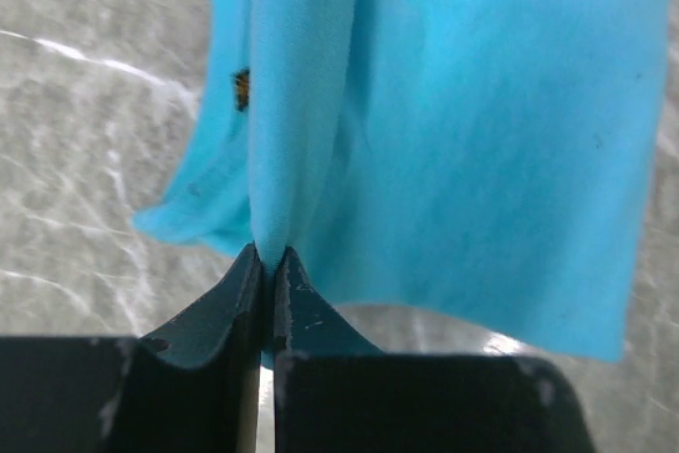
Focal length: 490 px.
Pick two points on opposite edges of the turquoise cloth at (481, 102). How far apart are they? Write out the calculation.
Physical size ≈ 20.2 cm
Edges: (211, 57), (655, 131)
Size in pixels = √((655 - 211)² + (131 - 57)²) = 450 px
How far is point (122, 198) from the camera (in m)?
0.255
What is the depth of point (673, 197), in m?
0.208
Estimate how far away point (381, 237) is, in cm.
20.4
